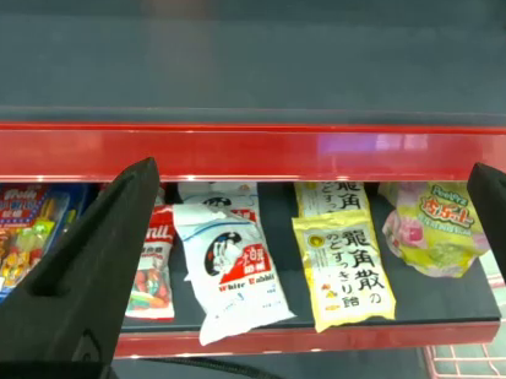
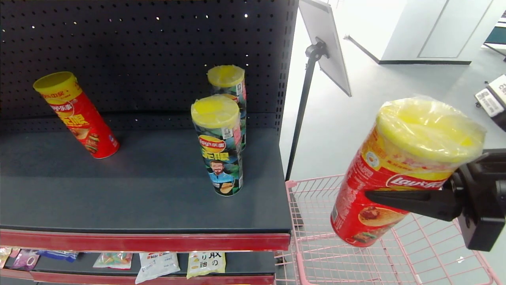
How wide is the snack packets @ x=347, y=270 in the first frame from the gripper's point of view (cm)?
~12.0 cm.

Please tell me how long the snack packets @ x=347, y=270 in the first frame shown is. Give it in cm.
~17.8 cm.

